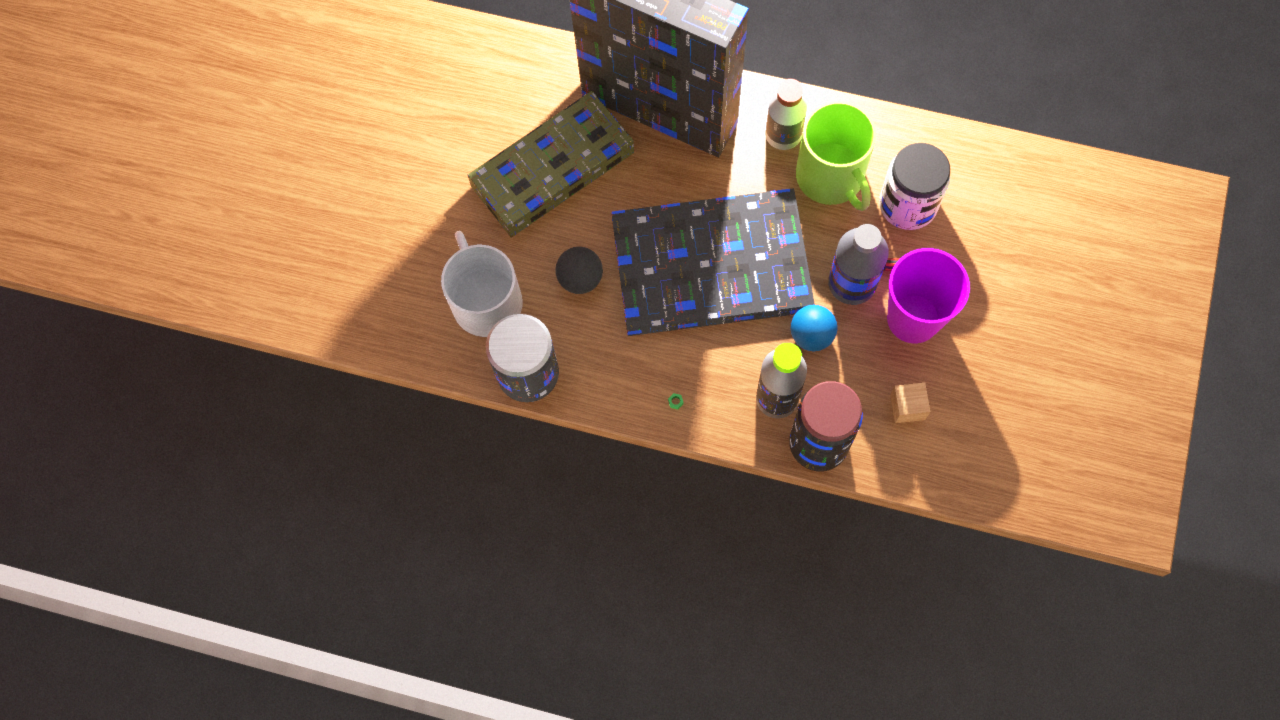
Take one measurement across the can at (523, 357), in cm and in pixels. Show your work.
Actual span ~ 7.0 cm
Endpoints: (492, 366), (553, 349)
Span in pixels = sqrt((553 - 492)**2 + (366 - 349)**2) = 63 px
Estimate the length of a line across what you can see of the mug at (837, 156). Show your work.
Actual span ~ 12.4 cm
Endpoints: (829, 204), (848, 103)
Span in pixels = sqrt((848 - 829)**2 + (204 - 103)**2) = 103 px
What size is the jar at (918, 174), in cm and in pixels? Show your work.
Actual span ~ 11.0 cm
Endpoints: (901, 228), (929, 144)
Span in pixels = sqrt((929 - 901)**2 + (228 - 144)**2) = 89 px
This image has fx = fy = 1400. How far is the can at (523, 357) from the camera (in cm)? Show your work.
Depth = focal length * actual span / span in pixels = 1400 * 7.0 / 63 = 155.6 cm
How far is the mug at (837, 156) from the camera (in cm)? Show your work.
Depth = focal length * actual span / span in pixels = 1400 * 12.4 / 103 = 168.5 cm
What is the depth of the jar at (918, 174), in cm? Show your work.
Depth = focal length * actual span / span in pixels = 1400 * 11.0 / 89 = 173.0 cm
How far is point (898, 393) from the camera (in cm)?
160.8
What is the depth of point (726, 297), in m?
1.663
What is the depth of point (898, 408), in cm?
160.3
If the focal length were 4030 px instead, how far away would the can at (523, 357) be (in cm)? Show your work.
Depth = focal length * actual span / span in pixels = 4030 * 7.0 / 63 = 447.8 cm
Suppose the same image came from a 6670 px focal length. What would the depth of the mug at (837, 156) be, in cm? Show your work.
Depth = focal length * actual span / span in pixels = 6670 * 12.4 / 103 = 803.0 cm
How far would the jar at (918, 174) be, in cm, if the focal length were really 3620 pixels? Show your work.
Depth = focal length * actual span / span in pixels = 3620 * 11.0 / 89 = 447.4 cm
